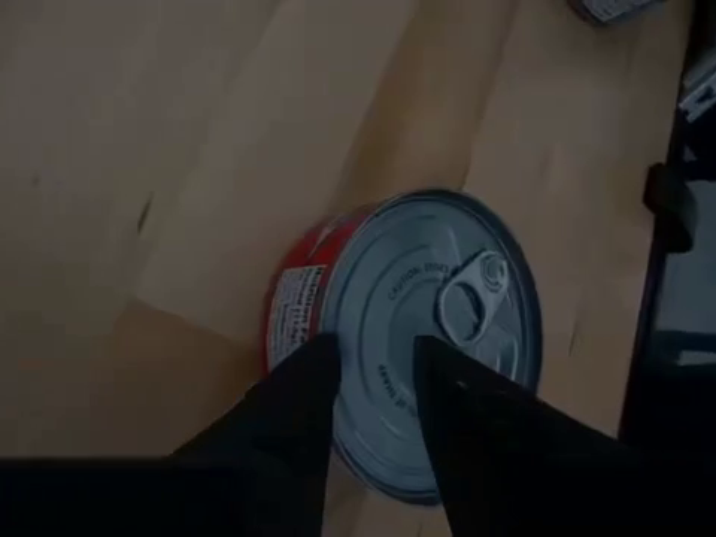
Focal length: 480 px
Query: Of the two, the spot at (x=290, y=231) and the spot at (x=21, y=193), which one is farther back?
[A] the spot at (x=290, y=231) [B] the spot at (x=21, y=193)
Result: [A] the spot at (x=290, y=231)
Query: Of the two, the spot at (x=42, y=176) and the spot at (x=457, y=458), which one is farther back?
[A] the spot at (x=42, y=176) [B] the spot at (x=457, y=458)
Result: [A] the spot at (x=42, y=176)
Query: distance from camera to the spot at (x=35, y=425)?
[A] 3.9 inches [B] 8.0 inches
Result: [A] 3.9 inches
